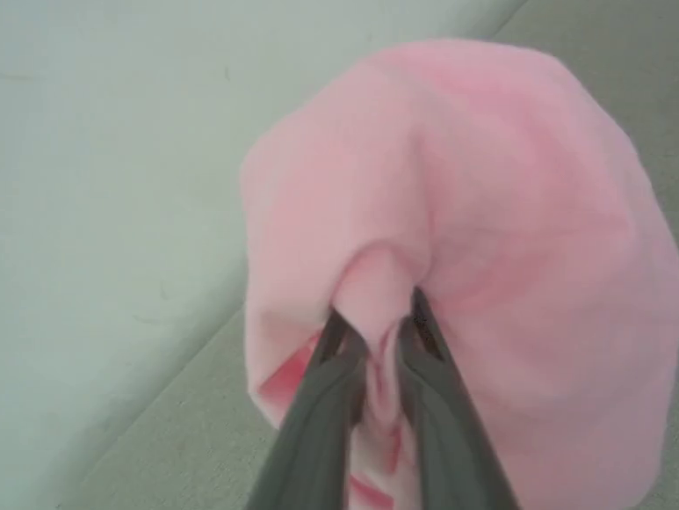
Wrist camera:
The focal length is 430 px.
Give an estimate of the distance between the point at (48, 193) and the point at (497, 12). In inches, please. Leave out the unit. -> 21.2
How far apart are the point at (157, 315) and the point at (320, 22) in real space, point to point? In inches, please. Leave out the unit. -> 14.5
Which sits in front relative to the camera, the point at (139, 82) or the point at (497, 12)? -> point at (139, 82)
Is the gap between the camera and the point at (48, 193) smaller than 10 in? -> no
